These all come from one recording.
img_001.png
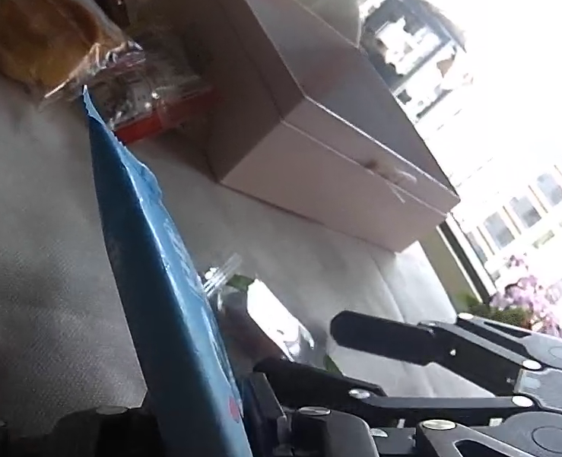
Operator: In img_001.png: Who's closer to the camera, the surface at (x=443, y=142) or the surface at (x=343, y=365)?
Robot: the surface at (x=343, y=365)
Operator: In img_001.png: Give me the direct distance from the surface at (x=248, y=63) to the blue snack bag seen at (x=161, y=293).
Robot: 0.243 meters
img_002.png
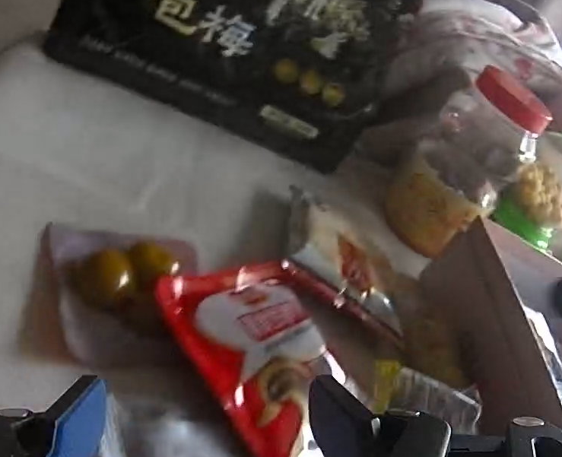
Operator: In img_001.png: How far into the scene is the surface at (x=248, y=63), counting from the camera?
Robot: 0.313 meters
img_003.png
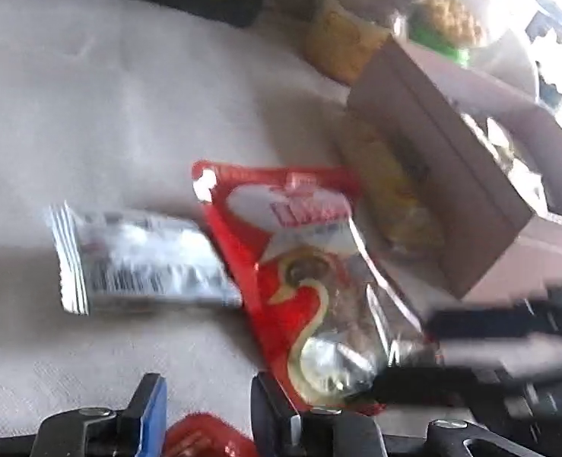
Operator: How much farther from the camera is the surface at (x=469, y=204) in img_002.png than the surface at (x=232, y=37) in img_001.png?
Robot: 0.090 meters
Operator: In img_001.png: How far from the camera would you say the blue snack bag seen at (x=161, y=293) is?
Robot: 0.093 meters
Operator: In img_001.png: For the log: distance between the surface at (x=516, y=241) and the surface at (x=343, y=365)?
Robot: 2.671 meters
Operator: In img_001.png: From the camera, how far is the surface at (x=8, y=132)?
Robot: 0.206 meters
